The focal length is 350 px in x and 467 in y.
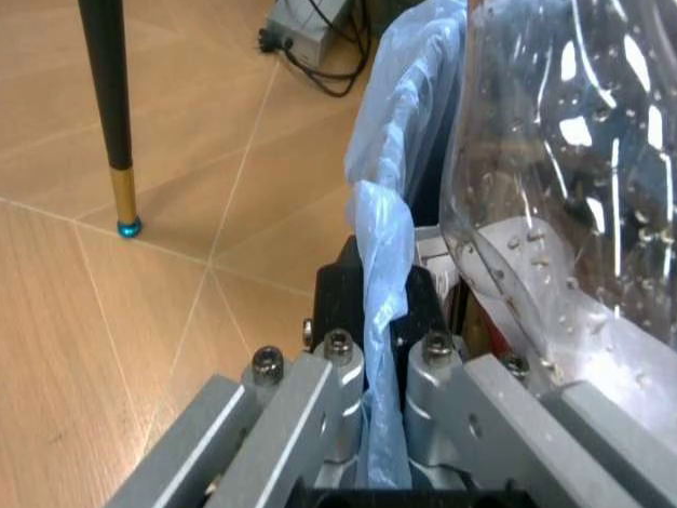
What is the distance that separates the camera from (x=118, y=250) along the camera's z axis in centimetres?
51.3

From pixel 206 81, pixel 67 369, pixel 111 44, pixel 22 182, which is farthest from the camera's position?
pixel 206 81

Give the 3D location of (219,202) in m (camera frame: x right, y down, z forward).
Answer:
(-0.199, -0.065, 0.585)

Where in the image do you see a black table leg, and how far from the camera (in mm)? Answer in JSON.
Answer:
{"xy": [109, 103], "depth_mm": 398}

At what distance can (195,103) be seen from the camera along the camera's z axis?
0.673 metres

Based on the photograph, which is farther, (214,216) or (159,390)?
(214,216)

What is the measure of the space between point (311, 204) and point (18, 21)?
0.630 m

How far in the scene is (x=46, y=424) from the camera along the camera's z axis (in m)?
0.404

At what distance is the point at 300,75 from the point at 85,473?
2.128 ft

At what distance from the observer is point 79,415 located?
16.28 inches

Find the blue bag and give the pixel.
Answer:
(384, 277)

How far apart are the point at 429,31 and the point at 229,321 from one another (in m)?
0.443

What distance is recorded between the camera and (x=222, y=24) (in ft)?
2.613

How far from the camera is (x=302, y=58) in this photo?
788mm

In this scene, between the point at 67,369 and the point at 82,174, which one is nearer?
the point at 67,369

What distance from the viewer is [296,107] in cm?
72.4

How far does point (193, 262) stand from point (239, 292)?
0.079m

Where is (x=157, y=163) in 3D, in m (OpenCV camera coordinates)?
(-0.309, -0.116, 0.595)

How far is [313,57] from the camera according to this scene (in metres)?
0.784
